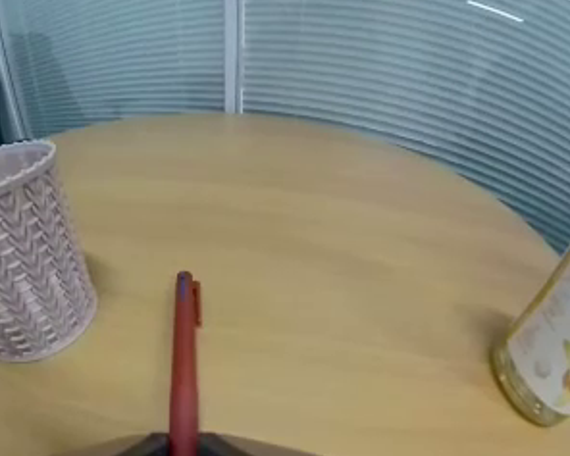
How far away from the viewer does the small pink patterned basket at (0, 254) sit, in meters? around 0.080 m
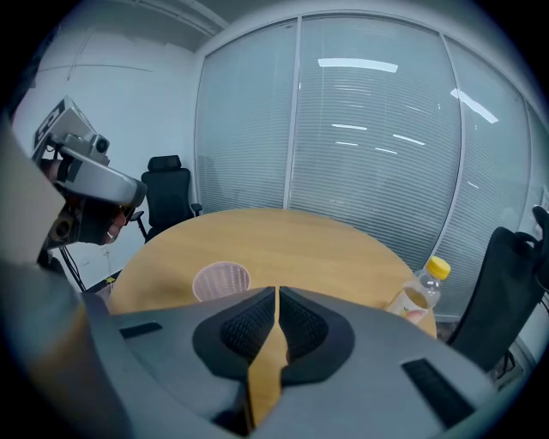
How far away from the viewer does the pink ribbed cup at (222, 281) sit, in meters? around 0.209 m
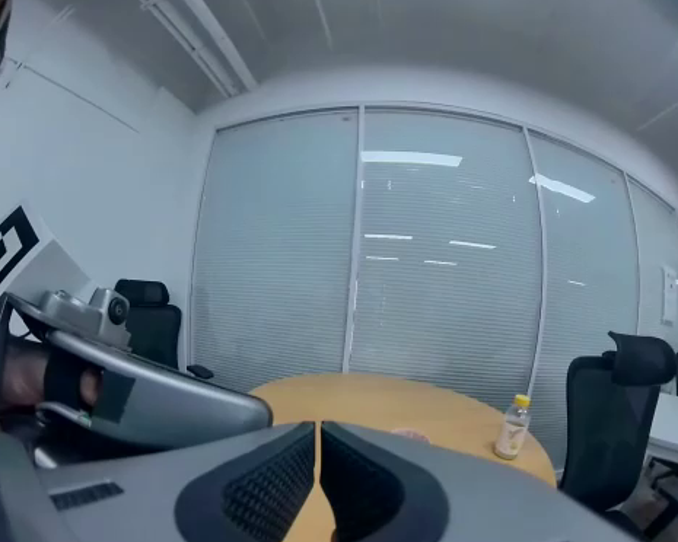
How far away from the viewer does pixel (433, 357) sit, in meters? around 1.049 m
